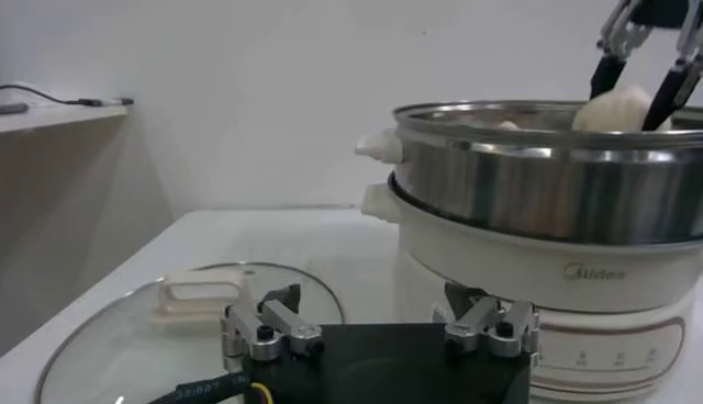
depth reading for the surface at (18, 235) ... 77.3 centimeters
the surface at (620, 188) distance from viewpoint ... 21.7 centimeters
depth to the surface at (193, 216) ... 70.4 centimeters
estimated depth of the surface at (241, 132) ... 68.8 centimeters
